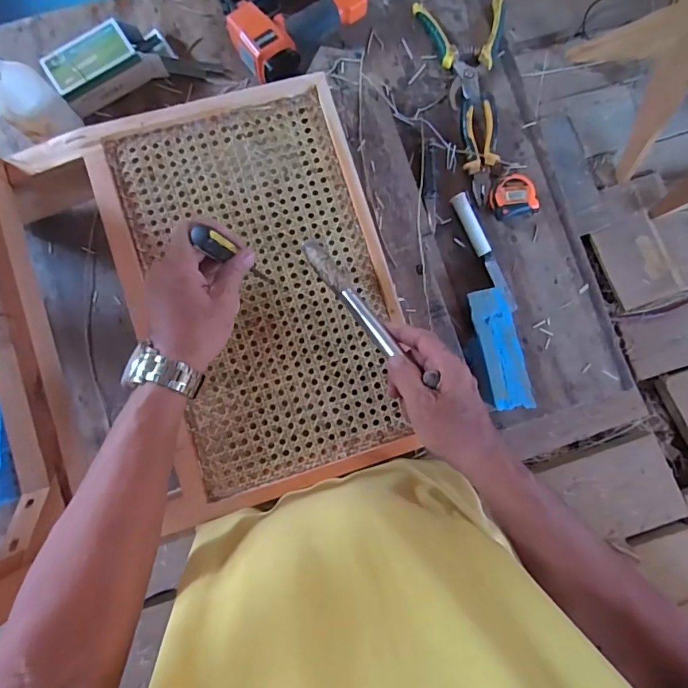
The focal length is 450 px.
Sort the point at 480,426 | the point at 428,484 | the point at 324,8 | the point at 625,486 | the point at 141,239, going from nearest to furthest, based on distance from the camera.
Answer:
the point at 480,426, the point at 428,484, the point at 141,239, the point at 324,8, the point at 625,486

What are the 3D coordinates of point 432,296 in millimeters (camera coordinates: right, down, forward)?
(115, -62, 589)

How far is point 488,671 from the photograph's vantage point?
219mm

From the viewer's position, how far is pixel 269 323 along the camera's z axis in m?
0.550

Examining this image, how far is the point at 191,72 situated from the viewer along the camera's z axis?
2.253ft

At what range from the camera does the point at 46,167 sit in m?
0.548

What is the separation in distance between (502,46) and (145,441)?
741 millimetres

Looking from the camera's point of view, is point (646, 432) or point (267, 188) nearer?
point (267, 188)

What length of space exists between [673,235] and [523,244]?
1.190 m

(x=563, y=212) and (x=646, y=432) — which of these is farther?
(x=646, y=432)

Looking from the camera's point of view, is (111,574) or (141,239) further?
(141,239)

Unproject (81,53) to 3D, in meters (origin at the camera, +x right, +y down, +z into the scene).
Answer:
(-0.370, -0.410, 0.639)

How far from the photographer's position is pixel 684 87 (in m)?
1.128

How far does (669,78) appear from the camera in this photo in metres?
1.156

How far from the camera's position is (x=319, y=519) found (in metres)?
0.346

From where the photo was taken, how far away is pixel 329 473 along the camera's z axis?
54.2 centimetres

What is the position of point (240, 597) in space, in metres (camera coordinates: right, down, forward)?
(-0.067, 0.163, 0.292)

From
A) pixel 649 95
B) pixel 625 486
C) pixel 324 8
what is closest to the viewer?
pixel 324 8

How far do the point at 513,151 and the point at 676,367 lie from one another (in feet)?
3.695

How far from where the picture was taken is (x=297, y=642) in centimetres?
24.1

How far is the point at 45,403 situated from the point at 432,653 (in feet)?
1.540

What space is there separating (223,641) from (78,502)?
0.154m

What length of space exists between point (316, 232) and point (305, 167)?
84mm
